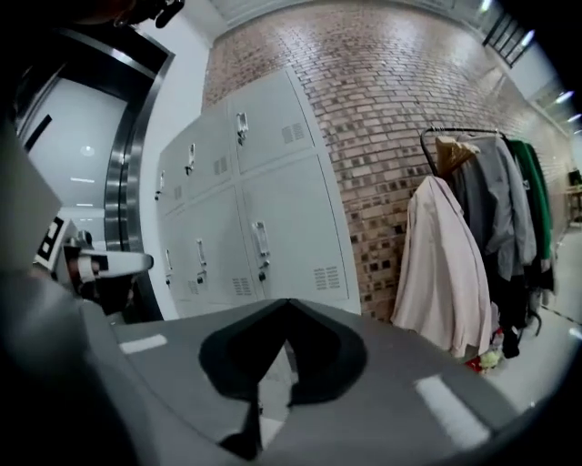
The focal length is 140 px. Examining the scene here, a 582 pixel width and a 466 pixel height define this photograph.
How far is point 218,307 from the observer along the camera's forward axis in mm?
497

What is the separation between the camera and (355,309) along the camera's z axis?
351mm

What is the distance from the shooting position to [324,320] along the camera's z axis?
71 mm

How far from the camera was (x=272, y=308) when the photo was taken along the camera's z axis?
0.299 ft

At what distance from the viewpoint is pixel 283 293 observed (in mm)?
414

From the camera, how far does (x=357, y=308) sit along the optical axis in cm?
35.0
